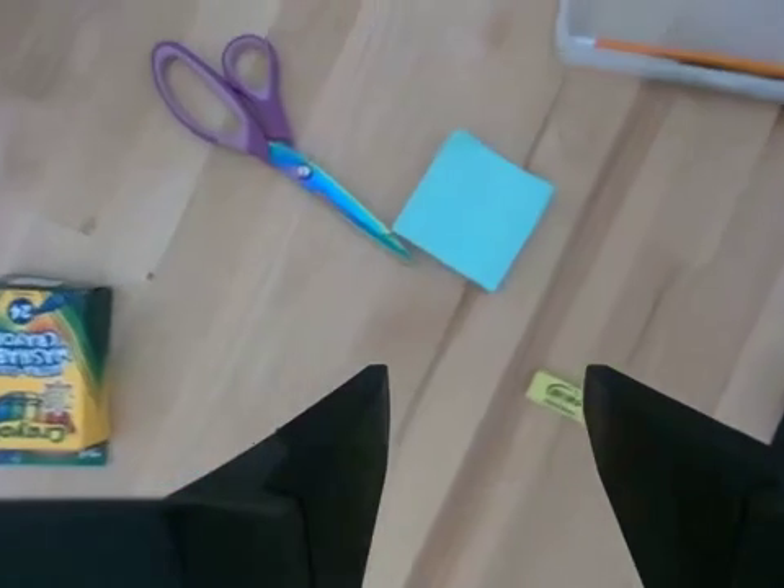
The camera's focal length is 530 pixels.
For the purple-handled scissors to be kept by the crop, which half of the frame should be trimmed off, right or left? right
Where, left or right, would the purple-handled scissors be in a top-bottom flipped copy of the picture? left
